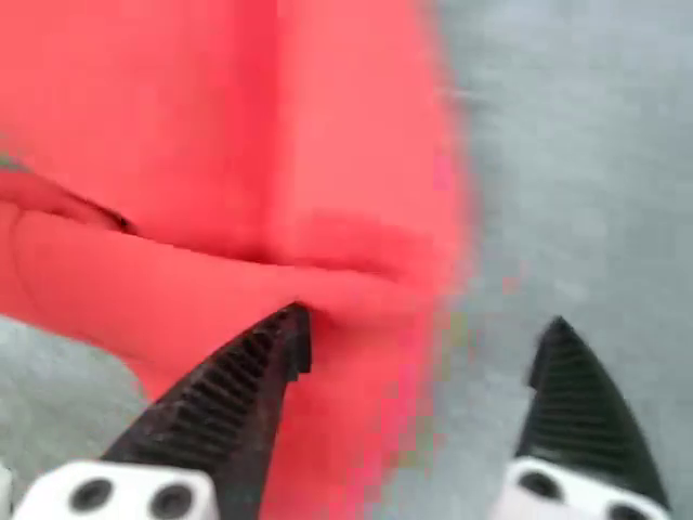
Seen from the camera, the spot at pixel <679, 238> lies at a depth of 16.1 centimeters.
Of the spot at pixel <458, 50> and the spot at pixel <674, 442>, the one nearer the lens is the spot at pixel <458, 50>.
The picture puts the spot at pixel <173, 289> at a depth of 16.2 centimeters.
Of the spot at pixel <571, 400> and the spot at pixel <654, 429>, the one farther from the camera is the spot at pixel <654, 429>.
